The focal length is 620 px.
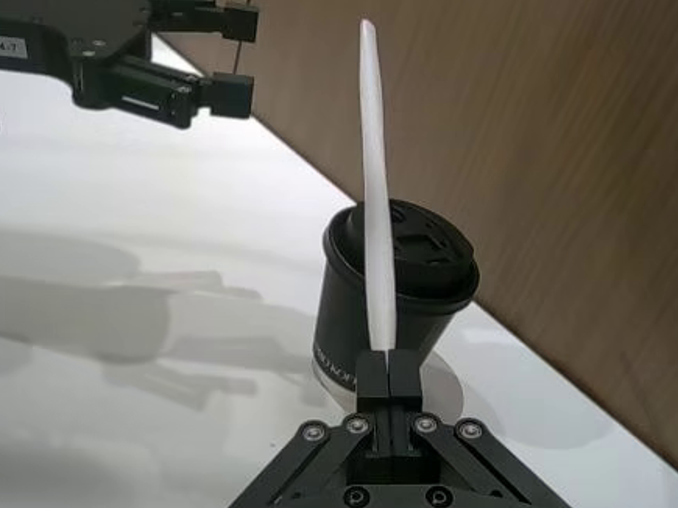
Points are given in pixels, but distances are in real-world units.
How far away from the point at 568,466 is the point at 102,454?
0.878 feet

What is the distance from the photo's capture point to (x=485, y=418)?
0.391 meters

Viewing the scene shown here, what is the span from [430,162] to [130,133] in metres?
0.286

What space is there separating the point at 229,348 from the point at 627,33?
315mm

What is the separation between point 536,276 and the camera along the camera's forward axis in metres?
0.455

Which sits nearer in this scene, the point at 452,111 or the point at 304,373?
the point at 304,373

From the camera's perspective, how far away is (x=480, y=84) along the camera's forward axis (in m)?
0.457

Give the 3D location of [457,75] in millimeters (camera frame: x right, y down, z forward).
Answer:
(92, -140, 471)

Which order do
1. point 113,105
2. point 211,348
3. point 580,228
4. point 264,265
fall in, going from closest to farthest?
1. point 113,105
2. point 211,348
3. point 580,228
4. point 264,265

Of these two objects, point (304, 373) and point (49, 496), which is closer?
point (49, 496)

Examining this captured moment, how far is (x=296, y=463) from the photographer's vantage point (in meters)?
0.138

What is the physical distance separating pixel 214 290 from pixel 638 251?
0.929 feet

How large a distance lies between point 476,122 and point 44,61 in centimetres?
30.9

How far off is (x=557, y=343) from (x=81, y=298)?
33.2 cm

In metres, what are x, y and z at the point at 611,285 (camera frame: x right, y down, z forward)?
(0.184, 0.021, 0.412)

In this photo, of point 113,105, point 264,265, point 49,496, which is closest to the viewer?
point 113,105

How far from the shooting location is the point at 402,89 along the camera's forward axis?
1.695 feet

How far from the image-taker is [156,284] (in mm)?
419

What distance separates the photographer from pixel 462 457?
14.0 cm

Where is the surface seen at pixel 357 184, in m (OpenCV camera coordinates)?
(0.018, -0.066, 0.581)

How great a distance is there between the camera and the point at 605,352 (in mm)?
425

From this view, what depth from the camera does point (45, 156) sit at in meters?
0.512

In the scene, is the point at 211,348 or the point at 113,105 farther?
the point at 211,348
